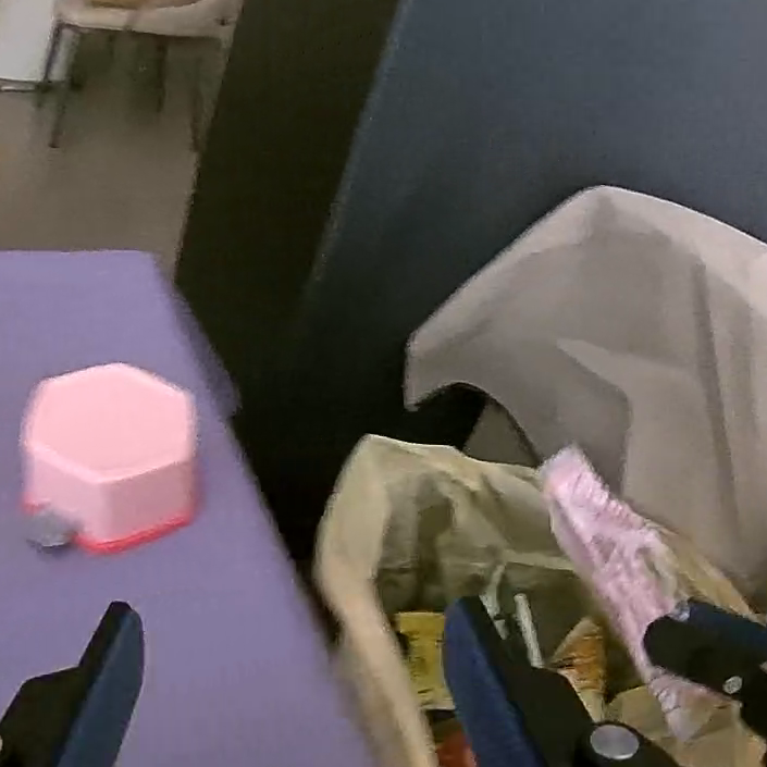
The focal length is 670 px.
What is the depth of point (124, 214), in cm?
164.2
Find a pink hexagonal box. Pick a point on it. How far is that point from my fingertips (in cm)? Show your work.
Where the fingertips would meet: pixel (287, 630), depth ≈ 13.1 cm
Pink hexagonal box: pixel (110, 457), depth ≈ 21.5 cm
Forward = object depth - fingertip depth = 21.5 - 13.1 = 8.4 cm
Right of the fingertips ≈ -5.9 cm
Down from the fingertips ≈ -3.4 cm
Total distance = √(forward² + right² + down²) = √(8.4² + (-5.9)² + (-3.4)²) = 10.8 cm
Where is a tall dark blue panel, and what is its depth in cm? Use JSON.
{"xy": [569, 33], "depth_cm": 31.5}
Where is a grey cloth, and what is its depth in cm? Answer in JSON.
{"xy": [710, 369], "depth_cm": 30.1}
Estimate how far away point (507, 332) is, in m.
0.454
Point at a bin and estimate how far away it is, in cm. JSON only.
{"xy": [351, 545], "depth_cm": 26.6}
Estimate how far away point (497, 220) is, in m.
0.407
